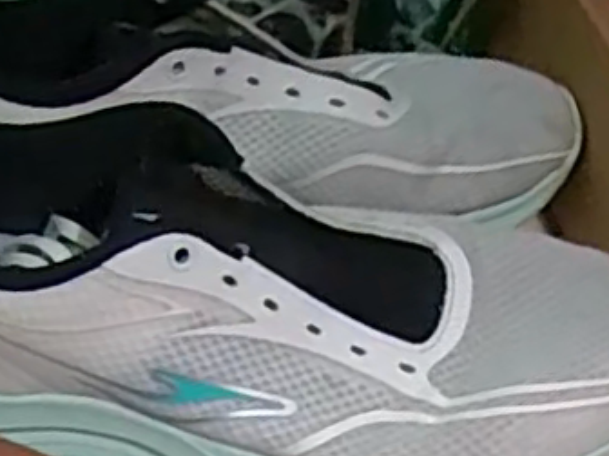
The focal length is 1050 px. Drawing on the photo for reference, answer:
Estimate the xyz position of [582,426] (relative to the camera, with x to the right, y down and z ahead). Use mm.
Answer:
(82, 60, 320)

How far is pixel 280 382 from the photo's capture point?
1.021ft

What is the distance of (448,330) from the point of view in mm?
336

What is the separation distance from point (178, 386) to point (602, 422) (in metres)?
0.13

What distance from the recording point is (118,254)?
0.939 feet

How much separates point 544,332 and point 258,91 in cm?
12.9

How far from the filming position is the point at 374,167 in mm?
391

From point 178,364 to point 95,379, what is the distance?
0.03m

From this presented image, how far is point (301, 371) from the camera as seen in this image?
0.32 m

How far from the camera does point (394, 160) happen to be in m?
0.39

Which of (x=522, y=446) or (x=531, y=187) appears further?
(x=531, y=187)

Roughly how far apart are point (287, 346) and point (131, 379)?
0.159 ft

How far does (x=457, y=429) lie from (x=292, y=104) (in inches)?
5.31

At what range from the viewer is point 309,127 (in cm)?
38.5

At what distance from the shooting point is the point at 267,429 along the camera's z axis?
30.6 centimetres

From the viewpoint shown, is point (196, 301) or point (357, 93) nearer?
point (196, 301)

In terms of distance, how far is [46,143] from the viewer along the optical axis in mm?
326

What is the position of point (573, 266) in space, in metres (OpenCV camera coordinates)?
(0.086, 0.013, 0.352)

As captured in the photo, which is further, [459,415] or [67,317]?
[459,415]

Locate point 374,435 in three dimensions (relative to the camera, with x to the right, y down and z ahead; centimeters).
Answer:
(2.1, 6.2, 31.3)

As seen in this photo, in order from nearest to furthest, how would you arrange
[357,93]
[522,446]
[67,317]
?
[67,317] < [522,446] < [357,93]

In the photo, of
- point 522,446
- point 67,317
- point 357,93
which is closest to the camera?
point 67,317

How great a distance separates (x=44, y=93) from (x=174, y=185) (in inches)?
2.43
